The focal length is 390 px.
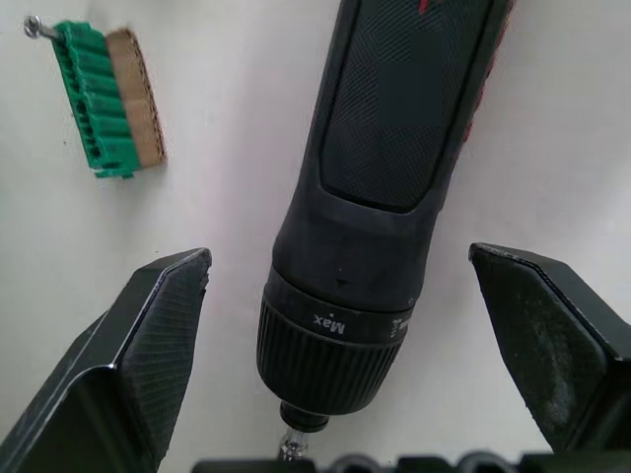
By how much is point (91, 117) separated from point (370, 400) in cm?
11.4

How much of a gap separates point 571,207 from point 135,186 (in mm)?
130

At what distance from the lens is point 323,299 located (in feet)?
0.29

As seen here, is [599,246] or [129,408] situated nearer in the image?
[129,408]

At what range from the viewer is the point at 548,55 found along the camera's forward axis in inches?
3.34

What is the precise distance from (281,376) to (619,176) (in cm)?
9.3

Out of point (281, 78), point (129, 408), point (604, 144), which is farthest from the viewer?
point (281, 78)

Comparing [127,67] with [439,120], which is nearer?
[439,120]

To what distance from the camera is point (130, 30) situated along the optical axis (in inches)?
4.73

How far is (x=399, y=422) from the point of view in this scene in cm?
11.1

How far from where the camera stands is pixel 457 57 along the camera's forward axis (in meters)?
0.07

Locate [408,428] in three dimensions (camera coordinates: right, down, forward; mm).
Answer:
(27, 56, 110)

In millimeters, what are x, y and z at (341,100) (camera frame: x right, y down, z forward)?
(5, -27, 79)

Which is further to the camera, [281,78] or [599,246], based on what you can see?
[281,78]

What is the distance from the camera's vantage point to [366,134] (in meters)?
0.08

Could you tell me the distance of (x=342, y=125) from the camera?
8.0 centimetres

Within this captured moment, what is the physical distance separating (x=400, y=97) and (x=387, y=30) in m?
0.01

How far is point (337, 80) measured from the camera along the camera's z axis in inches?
3.09

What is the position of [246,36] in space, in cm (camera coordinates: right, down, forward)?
(-2.0, -5.6, 10.9)

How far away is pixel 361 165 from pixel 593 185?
54 mm

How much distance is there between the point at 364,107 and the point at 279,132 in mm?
40

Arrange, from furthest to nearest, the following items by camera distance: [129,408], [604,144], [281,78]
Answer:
[281,78] → [604,144] → [129,408]

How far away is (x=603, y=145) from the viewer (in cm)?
8.6
